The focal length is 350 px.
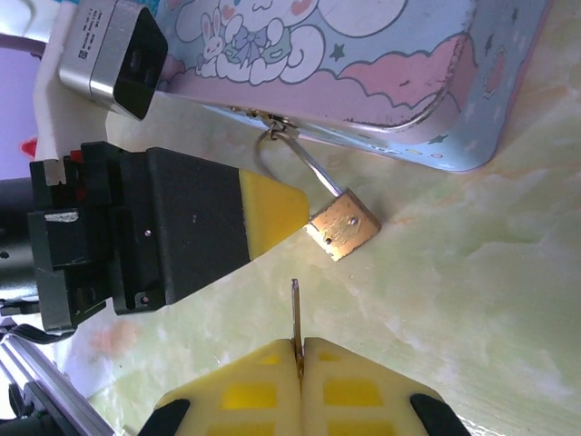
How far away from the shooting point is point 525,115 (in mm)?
142

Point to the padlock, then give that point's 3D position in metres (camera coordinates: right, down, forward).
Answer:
(342, 229), at (0.024, 0.005, 0.173)

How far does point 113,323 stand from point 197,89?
0.920 feet

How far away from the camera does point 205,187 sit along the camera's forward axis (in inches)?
5.37

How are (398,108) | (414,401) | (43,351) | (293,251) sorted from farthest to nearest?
1. (43,351)
2. (293,251)
3. (398,108)
4. (414,401)

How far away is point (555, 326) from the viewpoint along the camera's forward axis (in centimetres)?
12.9

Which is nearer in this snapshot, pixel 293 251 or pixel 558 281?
pixel 558 281

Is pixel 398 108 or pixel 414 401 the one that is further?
pixel 398 108

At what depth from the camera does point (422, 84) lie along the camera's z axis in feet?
0.307

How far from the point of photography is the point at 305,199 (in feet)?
0.535

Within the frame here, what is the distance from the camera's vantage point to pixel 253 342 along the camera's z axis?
0.737 feet

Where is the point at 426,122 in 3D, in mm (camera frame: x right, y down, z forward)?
(36, -26, 96)

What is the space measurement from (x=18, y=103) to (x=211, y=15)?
64.9cm

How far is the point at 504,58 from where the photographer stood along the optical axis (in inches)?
4.55

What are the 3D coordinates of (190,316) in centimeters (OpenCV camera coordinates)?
(-7.8, 7.5, 26.9)

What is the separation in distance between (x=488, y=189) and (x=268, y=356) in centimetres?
12.0

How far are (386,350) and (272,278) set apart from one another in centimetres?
8.1

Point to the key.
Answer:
(295, 308)

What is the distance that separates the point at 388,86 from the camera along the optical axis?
100 millimetres
